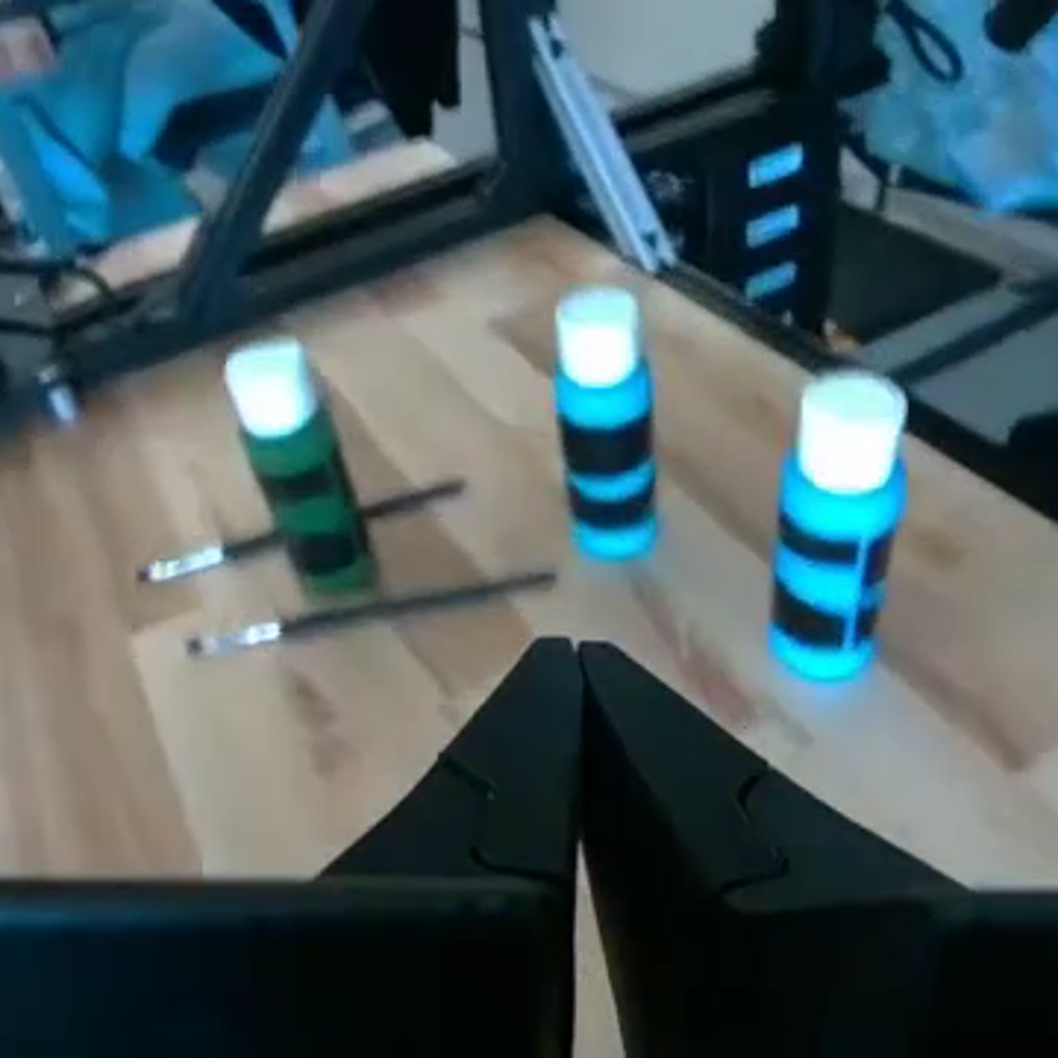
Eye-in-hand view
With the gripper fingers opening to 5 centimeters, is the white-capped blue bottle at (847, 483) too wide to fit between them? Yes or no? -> no
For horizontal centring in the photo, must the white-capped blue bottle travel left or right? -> left
